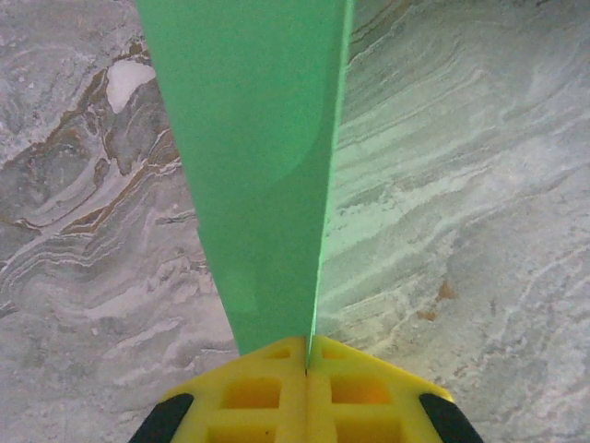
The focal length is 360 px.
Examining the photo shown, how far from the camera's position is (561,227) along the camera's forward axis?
0.285 ft

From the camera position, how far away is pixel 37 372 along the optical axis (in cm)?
13.2

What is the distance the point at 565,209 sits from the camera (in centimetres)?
8.7

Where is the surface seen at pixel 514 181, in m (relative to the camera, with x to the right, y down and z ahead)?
(0.054, -0.010, 0.091)

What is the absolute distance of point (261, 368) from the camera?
7.3 centimetres

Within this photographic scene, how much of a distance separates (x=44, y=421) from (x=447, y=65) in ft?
0.58

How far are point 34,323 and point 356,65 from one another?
0.481 feet

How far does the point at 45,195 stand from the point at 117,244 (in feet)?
0.13

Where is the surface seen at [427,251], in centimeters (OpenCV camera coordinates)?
(3.4, 0.8, 9.5)

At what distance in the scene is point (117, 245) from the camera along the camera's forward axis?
12.6 cm

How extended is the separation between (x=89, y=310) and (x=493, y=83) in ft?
0.48

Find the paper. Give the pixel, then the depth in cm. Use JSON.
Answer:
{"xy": [258, 157], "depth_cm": 11.0}

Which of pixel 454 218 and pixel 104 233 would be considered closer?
pixel 454 218

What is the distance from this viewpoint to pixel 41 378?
13.1 centimetres

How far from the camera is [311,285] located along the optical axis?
0.10 metres

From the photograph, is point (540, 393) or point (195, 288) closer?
point (540, 393)

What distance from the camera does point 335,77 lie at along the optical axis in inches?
4.19

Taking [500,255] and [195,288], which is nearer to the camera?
[500,255]
